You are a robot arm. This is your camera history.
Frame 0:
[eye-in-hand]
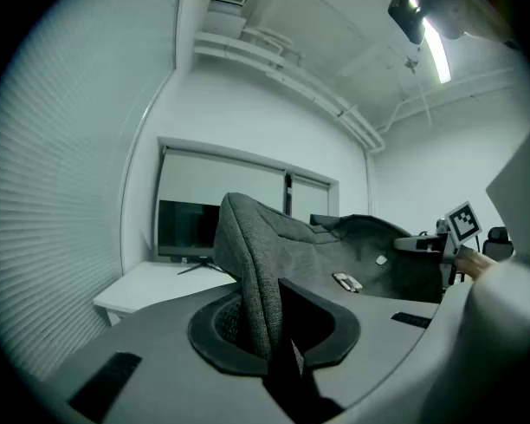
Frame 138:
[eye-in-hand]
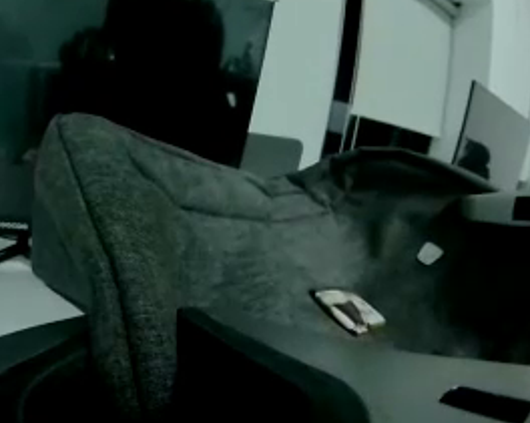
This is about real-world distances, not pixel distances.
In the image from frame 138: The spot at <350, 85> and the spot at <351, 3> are 0.9 feet apart.
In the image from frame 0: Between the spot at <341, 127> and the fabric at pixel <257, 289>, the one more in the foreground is the fabric at pixel <257, 289>.
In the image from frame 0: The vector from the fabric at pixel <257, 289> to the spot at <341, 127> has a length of 8.8 feet.
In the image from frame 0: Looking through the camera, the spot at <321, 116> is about 5.6 feet away.
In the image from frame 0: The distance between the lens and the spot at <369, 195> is 7.1 feet.
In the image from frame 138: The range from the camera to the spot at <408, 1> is 3.6 feet.
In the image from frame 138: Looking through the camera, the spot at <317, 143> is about 3.1 feet away.
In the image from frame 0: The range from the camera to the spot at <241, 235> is 0.3 feet.
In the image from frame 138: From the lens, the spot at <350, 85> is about 3.4 feet away.
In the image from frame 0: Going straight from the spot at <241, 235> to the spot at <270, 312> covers 0.2 feet.
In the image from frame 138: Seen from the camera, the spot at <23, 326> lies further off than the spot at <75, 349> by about 0.7 feet.
